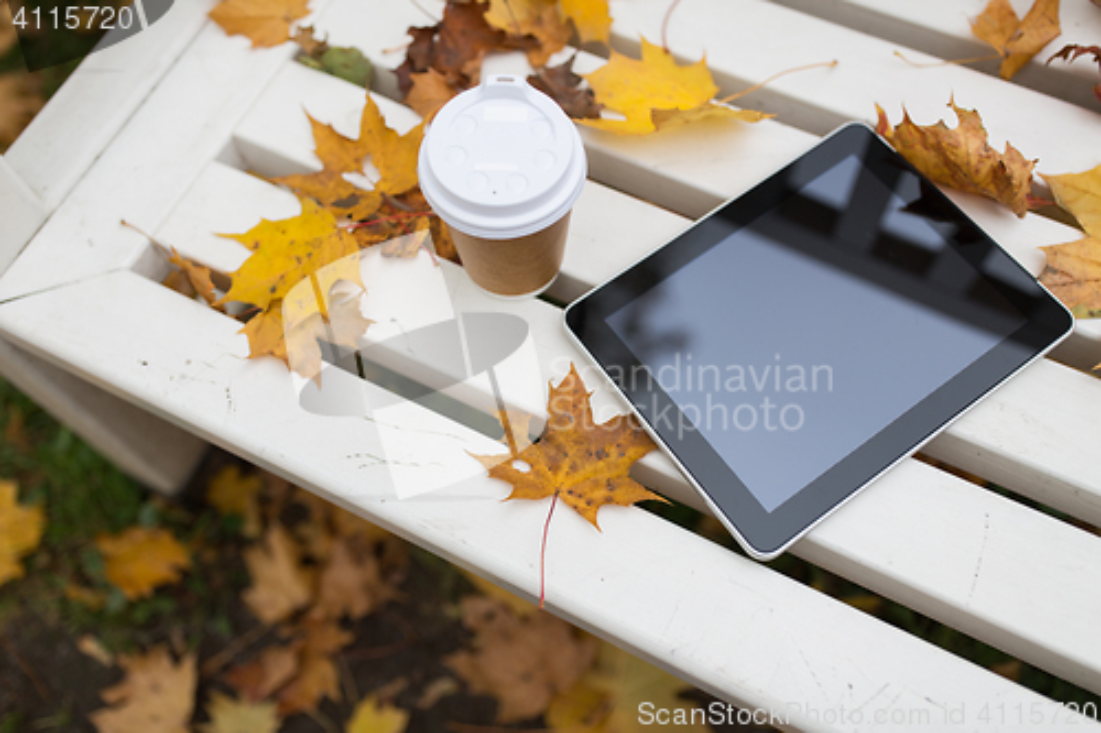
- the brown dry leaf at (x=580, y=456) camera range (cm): 46
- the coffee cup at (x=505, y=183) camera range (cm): 39
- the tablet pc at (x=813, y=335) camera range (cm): 47
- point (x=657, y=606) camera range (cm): 44
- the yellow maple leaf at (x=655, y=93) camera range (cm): 51
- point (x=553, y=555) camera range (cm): 45
